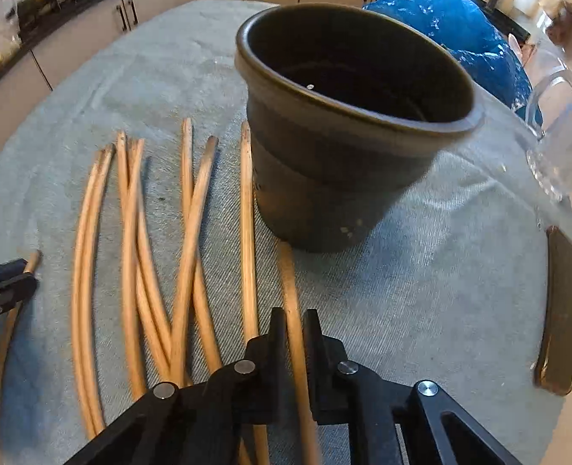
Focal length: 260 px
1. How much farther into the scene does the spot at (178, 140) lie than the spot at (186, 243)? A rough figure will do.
37 mm
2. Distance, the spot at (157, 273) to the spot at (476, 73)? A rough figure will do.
492 mm
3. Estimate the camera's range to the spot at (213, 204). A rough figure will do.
145 mm
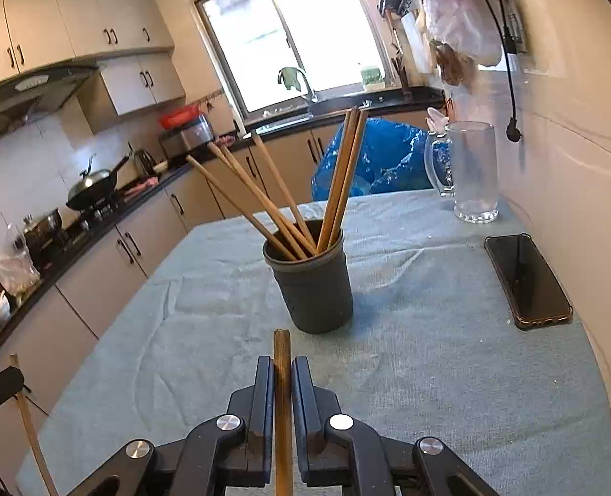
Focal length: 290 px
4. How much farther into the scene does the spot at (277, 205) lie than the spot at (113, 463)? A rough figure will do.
1674 mm
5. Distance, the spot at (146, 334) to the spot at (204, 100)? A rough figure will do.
2074 mm
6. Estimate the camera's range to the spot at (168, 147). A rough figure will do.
1604 mm
